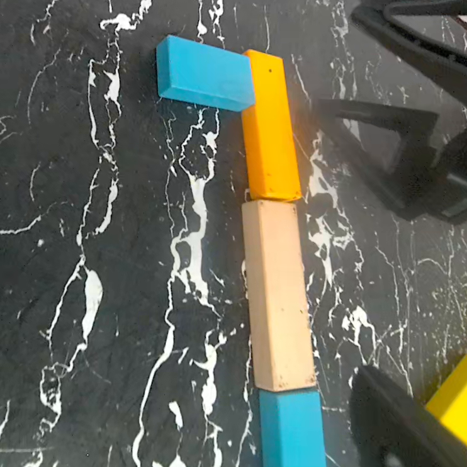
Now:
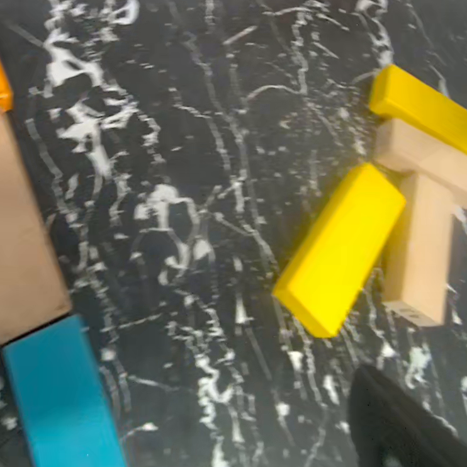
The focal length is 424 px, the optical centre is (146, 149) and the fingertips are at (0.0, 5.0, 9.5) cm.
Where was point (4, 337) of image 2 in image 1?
[276, 387]
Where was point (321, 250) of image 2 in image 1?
[455, 412]
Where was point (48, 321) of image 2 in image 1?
[301, 387]
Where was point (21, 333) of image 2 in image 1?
[286, 389]
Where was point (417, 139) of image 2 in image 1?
out of view
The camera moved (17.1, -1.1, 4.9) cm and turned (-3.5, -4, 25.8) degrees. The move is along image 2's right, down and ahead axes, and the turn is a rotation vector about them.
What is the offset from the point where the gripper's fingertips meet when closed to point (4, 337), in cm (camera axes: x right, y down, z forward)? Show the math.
In image 1: (276, 387)
Lens distortion: small
With the camera's turn undone = (276, 387) rotated by (3.5, 4, -25.8) degrees = (391, 276)
Disparity in x = 391 - 4 = 387 px
Pixels from centre = 391 - 146 = 245 px
Depth = (focal length × move right - pixels from centre × move ahead) / disparity = (424 × 17.1 - 245 × 4.9) / 387 = (7250.4 - 1200.5) / 387 = 6049.9 / 387 = 15.6 cm
Right of the camera ≈ -5.2 cm
Down from the camera ≈ 6.5 cm
From the fingertips = (right, down, depth) - fingertips = (-5.2, 6.5, 15.6) - (0.0, 5.0, 9.5) = (-5.2, 1.5, 6.1) cm
Between the fingers? no
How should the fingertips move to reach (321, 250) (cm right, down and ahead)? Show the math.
In image 1: (455, 412)
Lens distortion: small
With the camera's turn undone = (455, 412) rotated by (3.5, 4, -25.8) degrees = (577, 223)
Disparity in x = 577 - 321 = 256 px
Pixels from centre = 577 - 146 = 431 px
Depth = (focal length × move right - pixels from centre × move ahead) / disparity = (424 × 17.1 - 431 × 4.9) / 256 = (7250.4 - 2111.9) / 256 = 5138.5 / 256 = 20.1 cm
Right of the camera ≈ 8.3 cm
Down from the camera ≈ 4.5 cm
From the fingertips = (right, down, depth) - fingertips = (8.3, 4.5, 20.1) - (0.0, 5.0, 9.5) = (8.3, -0.5, 10.6) cm
Between the fingers? no
